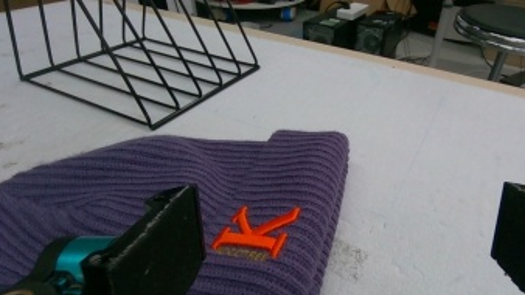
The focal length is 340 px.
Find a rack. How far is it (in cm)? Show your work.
Pixel: (143, 76)
Opposite edges: (17, 65), (258, 65)
Apparent size = 258 − 17 = 241 px
Actual size ≈ 27.3 cm
Distance from the camera = focal length × actual size / apparent size = 340 × 27.3 / 241 = 38.5 cm
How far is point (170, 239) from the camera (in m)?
0.077
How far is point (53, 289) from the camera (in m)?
0.058
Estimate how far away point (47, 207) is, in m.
0.182
